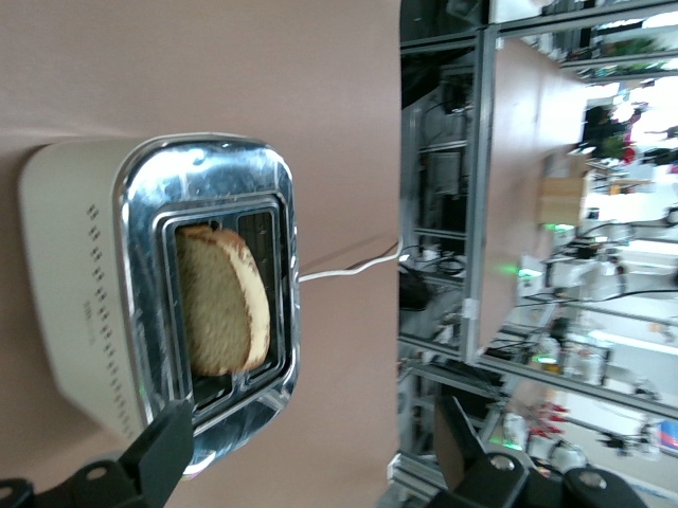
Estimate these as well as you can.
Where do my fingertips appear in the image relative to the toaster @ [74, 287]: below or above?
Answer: In the image, the fingertips are below the toaster @ [74, 287].
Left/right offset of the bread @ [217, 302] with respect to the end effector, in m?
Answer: Just about 0.071 m to the left.
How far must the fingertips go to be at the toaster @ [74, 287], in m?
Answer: It measures 0.215 m.
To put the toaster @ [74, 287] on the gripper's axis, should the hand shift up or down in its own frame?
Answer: Move the gripper up.
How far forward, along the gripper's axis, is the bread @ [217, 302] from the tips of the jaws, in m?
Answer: I'd say 0.114 m.
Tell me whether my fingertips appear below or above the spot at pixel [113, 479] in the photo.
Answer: The fingertips appear above the spot at pixel [113, 479] in the photo.
